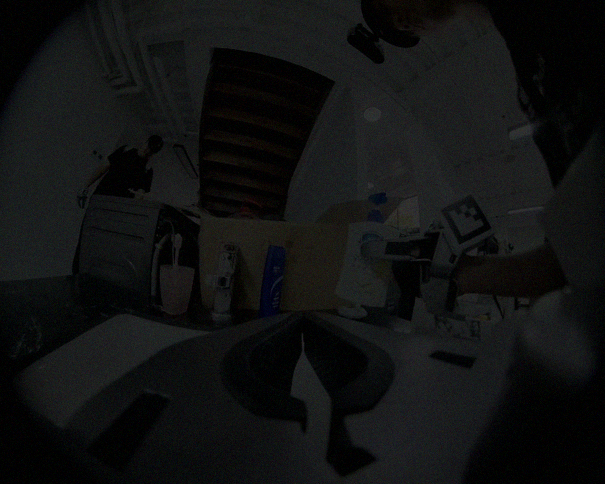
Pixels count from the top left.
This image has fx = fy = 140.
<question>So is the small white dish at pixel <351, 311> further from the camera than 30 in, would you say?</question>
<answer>no</answer>
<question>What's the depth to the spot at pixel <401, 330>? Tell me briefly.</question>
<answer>About 11.2 in.</answer>
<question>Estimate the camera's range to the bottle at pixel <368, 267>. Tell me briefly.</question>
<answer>Approximately 8.8 in.</answer>
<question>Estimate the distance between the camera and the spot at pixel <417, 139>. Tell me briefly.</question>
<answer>45.3 in, roughly.</answer>
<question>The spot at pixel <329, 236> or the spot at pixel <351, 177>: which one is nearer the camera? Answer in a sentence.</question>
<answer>It looks like the spot at pixel <329, 236> is nearer.</answer>
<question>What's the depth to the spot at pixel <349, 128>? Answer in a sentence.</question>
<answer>It's about 38.4 in away.</answer>
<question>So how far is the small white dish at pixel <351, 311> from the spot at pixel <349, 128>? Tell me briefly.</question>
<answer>roughly 52.1 in</answer>
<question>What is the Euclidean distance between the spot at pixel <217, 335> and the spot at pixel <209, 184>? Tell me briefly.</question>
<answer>Somewhere around 98.7 in.</answer>
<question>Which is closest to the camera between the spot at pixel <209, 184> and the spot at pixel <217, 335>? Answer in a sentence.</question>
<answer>Pretty sure it's the spot at pixel <217, 335>.</answer>
